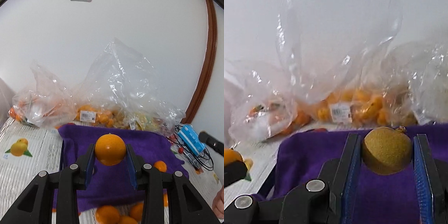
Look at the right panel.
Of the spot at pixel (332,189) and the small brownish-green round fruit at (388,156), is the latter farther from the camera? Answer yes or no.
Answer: Yes
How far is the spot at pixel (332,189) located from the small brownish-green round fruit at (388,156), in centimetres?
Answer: Around 3.7 cm.
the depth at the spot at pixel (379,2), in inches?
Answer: Its depth is about 11.7 in.
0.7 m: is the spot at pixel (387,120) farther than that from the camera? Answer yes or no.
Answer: No
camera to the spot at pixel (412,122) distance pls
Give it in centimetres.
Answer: Its depth is about 36.5 cm.
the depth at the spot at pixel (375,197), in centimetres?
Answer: Close to 30.0 cm.
